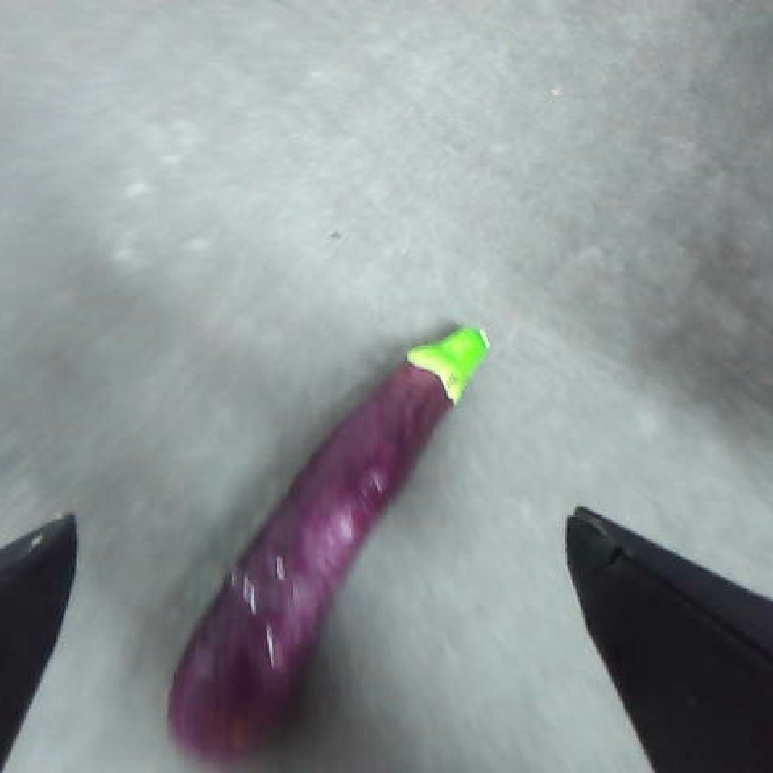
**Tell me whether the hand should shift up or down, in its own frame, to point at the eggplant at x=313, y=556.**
Go down.

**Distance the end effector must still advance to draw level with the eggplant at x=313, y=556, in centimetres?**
Something like 9.2 cm.

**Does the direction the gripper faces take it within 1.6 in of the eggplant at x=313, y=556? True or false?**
False.

